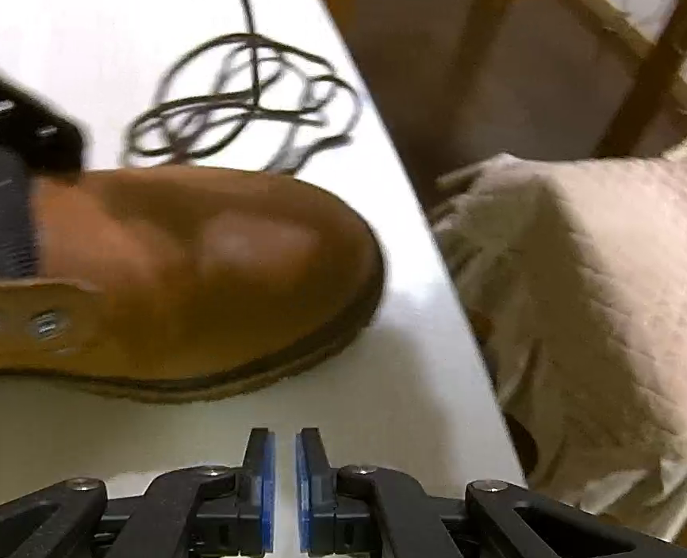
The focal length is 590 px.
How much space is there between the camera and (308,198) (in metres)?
0.22

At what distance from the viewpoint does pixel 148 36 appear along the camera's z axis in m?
0.34

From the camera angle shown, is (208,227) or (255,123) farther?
(255,123)

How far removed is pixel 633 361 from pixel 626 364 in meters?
0.01

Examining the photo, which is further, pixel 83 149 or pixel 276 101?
pixel 276 101

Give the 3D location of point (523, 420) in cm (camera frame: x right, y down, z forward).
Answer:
(26.7, 20.5, 83.5)

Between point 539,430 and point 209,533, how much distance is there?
0.78 m

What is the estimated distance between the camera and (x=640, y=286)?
0.59m

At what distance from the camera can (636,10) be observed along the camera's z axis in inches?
66.69

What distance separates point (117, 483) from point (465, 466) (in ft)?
0.45

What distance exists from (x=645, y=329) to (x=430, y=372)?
420 mm

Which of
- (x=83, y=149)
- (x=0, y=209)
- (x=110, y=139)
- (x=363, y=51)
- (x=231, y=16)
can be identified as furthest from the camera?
(x=363, y=51)

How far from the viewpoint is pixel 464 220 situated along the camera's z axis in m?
0.80

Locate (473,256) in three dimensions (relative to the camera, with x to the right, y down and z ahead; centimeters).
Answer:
(18.3, -3.2, 82.9)

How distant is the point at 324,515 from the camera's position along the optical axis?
3.67 inches

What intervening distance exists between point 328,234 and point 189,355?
0.07 metres

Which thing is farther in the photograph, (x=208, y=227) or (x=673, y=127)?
(x=673, y=127)

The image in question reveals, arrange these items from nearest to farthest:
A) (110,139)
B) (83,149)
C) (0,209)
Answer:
(0,209)
(83,149)
(110,139)

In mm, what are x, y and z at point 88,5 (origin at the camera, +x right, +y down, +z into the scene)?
(-173, -194, 358)

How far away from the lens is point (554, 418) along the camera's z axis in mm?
749

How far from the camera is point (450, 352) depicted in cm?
26.2

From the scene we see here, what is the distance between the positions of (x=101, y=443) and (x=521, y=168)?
24.80 inches

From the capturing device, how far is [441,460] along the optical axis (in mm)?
233
